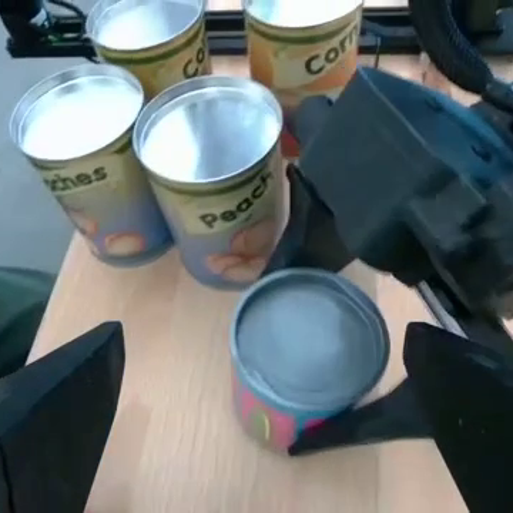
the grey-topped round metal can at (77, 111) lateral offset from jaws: 8.7 centimeters to the left
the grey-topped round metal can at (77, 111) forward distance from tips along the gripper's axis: 14.7 centimeters
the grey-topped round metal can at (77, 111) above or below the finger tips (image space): above
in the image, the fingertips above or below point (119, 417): above
